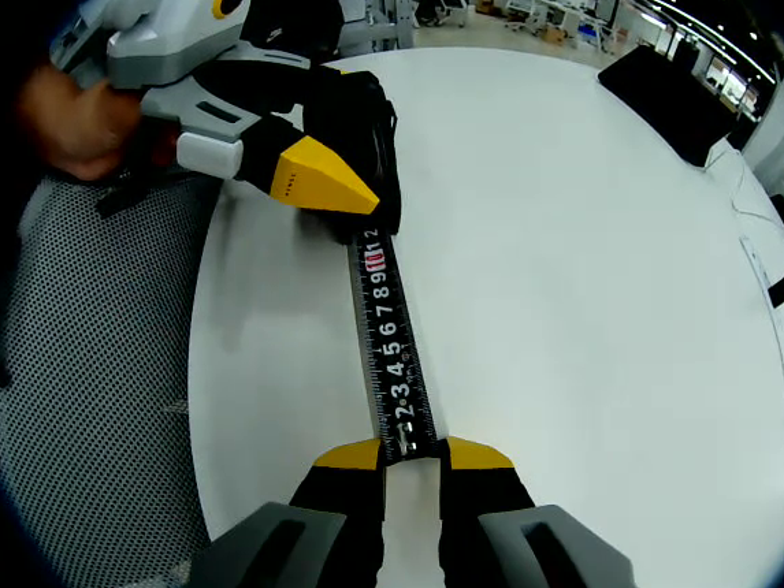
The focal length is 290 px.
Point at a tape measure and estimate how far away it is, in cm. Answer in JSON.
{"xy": [390, 358], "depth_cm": 12.0}
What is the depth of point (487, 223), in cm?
18.0
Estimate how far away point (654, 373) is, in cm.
13.3
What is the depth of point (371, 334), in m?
0.12
